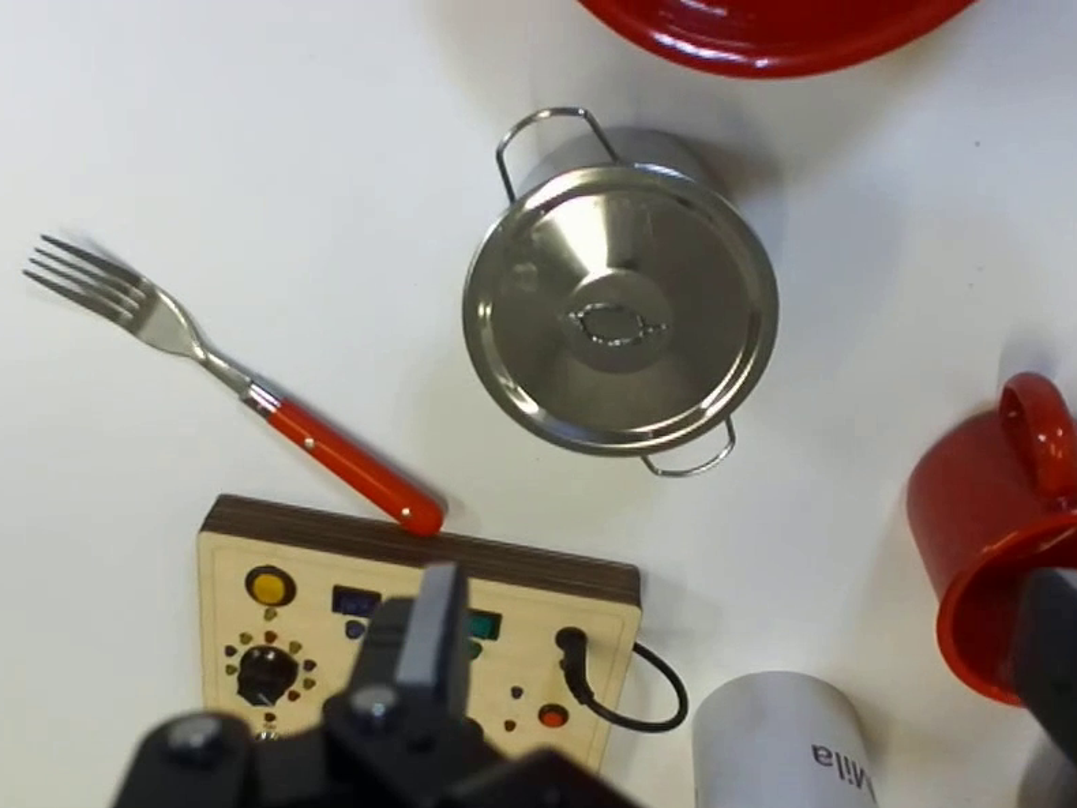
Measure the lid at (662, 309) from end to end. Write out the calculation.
Actual size: about 9.9 cm
Edge pixels: (464, 309), (776, 309)
Size in pixels = 776 - 464 = 312 px
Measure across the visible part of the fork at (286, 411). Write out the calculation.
Actual size: about 19.2 cm
Edge pixels: (39, 246), (442, 515)
Size in pixels = sqrt((442 - 39)^2 + (515 - 246)^2) = 485 px
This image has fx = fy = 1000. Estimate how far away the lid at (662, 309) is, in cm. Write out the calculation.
Distance from the camera = focal length * actual size / size in pixels = 1000 * 9.9 / 312 = 31.7 cm
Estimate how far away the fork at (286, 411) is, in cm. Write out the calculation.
Distance from the camera = focal length * actual size / size in pixels = 1000 * 19.2 / 485 = 39.6 cm
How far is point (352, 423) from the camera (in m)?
0.42
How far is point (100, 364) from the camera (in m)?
0.42
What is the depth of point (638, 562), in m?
0.46
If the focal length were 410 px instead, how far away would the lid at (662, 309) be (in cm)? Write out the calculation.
Distance from the camera = focal length * actual size / size in pixels = 410 * 9.9 / 312 = 13.0 cm
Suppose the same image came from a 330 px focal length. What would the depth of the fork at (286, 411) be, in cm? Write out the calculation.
Distance from the camera = focal length * actual size / size in pixels = 330 * 19.2 / 485 = 13.1 cm
